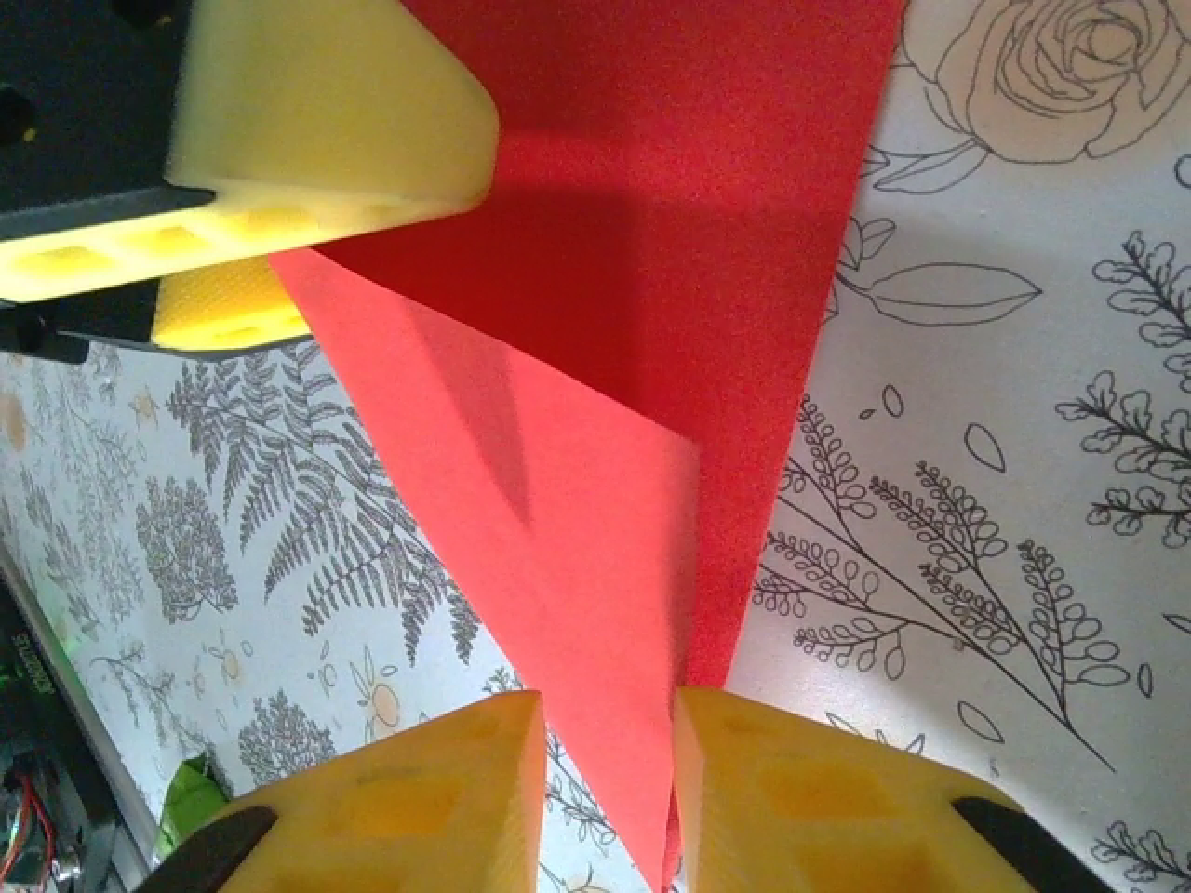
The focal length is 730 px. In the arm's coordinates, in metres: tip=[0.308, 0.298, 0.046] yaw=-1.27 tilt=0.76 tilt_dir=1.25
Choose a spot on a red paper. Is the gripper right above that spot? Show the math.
Red paper: at (652, 246)
Where the gripper would land: (723, 660)
Offset right in the picture ≈ -0.008 m
Offset up in the picture ≈ 0.066 m
Picture right, in the arm's axes = (cos(yaw), sin(yaw)) = (cos(-1.27), sin(-1.27)) = (0.296, -0.955)
Picture up, in the arm's axes = (-sin(yaw), cos(yaw)) = (0.955, 0.296)
Move = offset right × picture right + offset up × picture up = -0.008 × (0.296, -0.955) + 0.066 × (0.955, 0.296) = (0.061, 0.027) m
Target = tip + move = (0.308, 0.298) + (0.061, 0.027) = (0.369, 0.325) m
Length of the move = √(0.061² + 0.027²) = 0.067 m
Lined up (within 0.02 m)? 0.067 ≥ 0.02, so no
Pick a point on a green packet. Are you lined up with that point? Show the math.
Green packet: at (196, 795)
Where the gripper would land: (723, 660)
Offset right in the picture ≈ -0.192 m
Offset up in the picture ≈ -0.079 m
Picture right, in the arm's axes = (cos(yaw), sin(yaw)) = (cos(-1.27), sin(-1.27)) = (0.296, -0.955)
Picture up, in the arm's axes = (-sin(yaw), cos(yaw)) = (0.955, 0.296)
Move = offset right × picture right + offset up × picture up = -0.192 × (0.296, -0.955) + (-0.079) × (0.955, 0.296) = (-0.132, 0.160) m
Target = tip + move = (0.308, 0.298) + (-0.132, 0.160) = (0.176, 0.458) m
Length of the move = √((-0.132)² + 0.160²) = 0.207 m
Lined up (within 0.02 m)? 0.207 ≥ 0.02, so no
